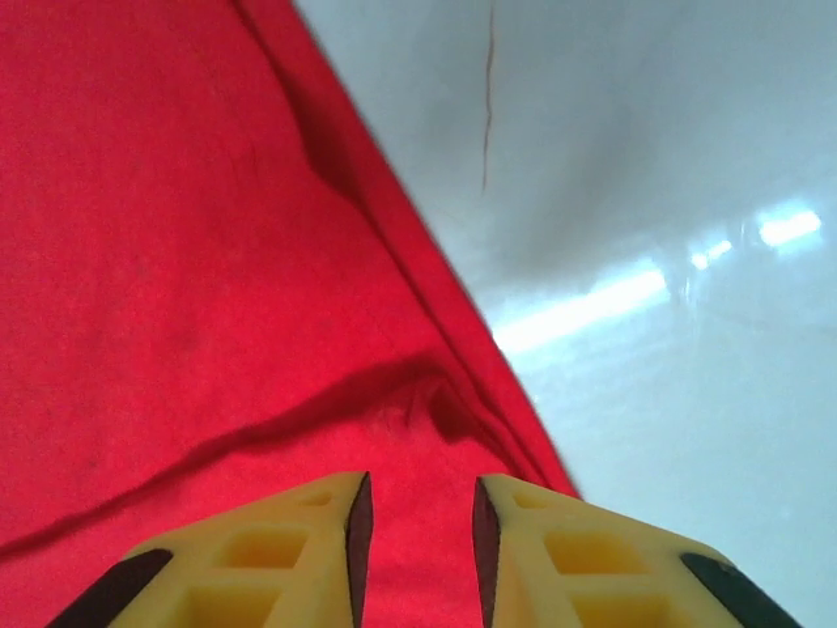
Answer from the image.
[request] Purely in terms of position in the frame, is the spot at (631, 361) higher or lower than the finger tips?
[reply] Higher.
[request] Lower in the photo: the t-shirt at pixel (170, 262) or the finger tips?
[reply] The finger tips.
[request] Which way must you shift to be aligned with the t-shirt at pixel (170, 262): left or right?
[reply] Left.
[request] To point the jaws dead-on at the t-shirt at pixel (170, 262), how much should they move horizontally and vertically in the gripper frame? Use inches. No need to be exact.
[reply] 3 in left and 1 in up.
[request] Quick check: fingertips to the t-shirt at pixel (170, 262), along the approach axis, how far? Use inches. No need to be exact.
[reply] Around 2 in.
